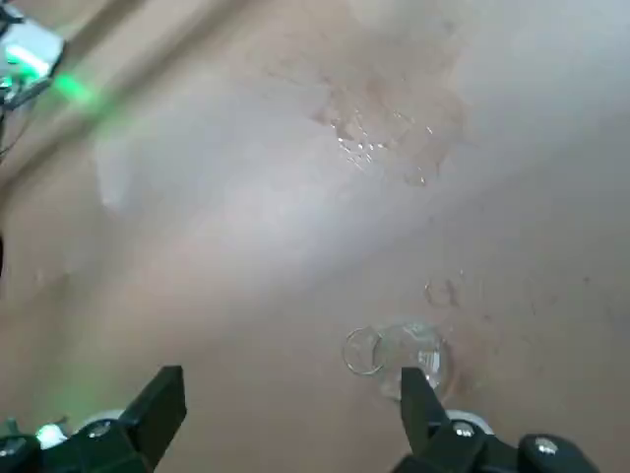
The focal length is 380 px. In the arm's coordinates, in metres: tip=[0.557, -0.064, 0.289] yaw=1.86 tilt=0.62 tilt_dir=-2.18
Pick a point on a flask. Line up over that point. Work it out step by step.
Flask: at (403, 355)
Spot straight below the gripper: (421, 376)
Gap right in the image ≈ -0.017 m
Gap up in the image ≈ 0.022 m
Image right, in the arm's axes = (cos(yaw), sin(yaw)) = (cos(1.86), sin(1.86)) = (-0.285, 0.958)
Image up, in the arm's axes = (-sin(yaw), cos(yaw)) = (-0.958, -0.285)
Move = gap right × image right + gap up × image up = -0.017 × (-0.285, 0.958) + 0.022 × (-0.958, -0.285) = (-0.016, -0.023) m
Goal = tip + move = (0.557, -0.064) + (-0.016, -0.023) = (0.541, -0.087) m
Distance to move = √((-0.016)² + (-0.023)²) = 0.028 m
Already lined up (within 0.02 m)? 0.028 ≥ 0.02, so no
